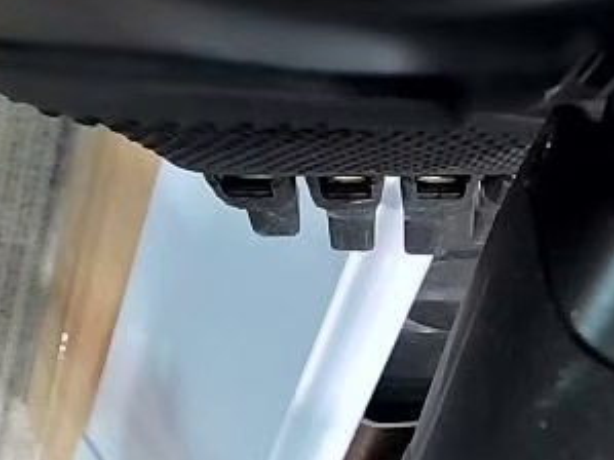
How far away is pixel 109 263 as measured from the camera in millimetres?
589

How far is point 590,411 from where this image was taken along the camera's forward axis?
0.164 ft

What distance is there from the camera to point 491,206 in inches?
4.90

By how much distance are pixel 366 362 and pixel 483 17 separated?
208 mm

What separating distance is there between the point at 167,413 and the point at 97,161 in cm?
30.8

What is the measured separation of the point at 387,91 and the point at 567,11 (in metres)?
0.016

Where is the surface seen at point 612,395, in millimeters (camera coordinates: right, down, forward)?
(26, 14, 49)

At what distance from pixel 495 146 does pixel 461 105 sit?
3.0 cm

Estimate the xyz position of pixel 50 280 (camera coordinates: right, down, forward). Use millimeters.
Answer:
(-251, 54, 669)

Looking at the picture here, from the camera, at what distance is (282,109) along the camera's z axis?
0.061 meters

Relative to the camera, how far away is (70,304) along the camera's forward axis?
664 mm

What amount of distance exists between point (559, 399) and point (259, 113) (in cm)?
3.9

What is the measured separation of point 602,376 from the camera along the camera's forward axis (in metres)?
0.049

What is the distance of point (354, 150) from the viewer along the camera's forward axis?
0.096 metres

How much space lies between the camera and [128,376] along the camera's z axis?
494 millimetres

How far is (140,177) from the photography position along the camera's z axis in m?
0.554

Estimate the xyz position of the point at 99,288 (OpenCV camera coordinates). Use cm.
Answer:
(-18.5, 5.6, 60.2)

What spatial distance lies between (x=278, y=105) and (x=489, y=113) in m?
0.020
